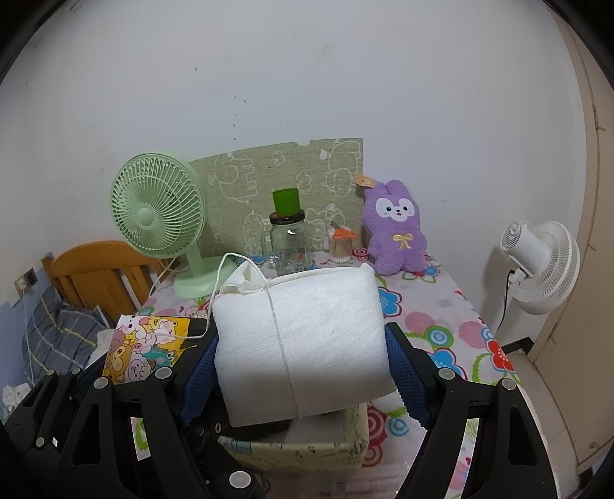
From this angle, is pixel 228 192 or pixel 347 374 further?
pixel 228 192

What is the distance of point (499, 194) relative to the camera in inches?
20.17

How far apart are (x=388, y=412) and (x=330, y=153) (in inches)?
20.25

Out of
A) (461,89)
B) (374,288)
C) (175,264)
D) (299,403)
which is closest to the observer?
(299,403)

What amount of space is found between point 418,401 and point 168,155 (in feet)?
1.424

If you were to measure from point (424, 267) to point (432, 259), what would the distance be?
0.218 feet

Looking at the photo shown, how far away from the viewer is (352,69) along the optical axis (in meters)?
0.402

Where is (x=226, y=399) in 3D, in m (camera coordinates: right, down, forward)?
(-0.033, 0.058, 0.084)

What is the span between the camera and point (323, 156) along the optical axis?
20.15 inches

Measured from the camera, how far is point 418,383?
0.065m

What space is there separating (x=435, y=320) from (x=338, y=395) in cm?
32.2

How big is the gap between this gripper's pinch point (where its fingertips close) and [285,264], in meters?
0.353

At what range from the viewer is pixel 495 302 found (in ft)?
2.274

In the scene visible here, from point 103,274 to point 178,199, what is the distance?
635 mm

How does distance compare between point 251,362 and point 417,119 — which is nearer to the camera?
point 251,362

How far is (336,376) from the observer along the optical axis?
9.0cm

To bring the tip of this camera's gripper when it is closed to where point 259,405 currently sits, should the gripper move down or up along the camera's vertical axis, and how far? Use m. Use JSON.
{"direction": "down", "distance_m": 0.023}

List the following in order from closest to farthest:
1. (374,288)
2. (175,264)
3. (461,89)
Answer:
(374,288) < (461,89) < (175,264)

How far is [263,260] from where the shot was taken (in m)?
0.599

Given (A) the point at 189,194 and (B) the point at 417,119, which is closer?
(A) the point at 189,194

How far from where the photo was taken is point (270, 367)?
0.291ft

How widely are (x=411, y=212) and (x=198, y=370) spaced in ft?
1.649

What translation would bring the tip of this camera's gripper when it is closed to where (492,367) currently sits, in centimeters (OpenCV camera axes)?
(26.1, 11.0, 10.0)

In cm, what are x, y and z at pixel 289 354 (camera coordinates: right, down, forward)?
(-0.6, 3.7, 9.1)

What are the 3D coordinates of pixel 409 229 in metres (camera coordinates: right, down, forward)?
(0.218, -0.070, 0.457)

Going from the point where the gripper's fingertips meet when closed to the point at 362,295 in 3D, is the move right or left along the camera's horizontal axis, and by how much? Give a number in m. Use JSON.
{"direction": "right", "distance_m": 0.025}

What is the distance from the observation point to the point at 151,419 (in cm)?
4.5
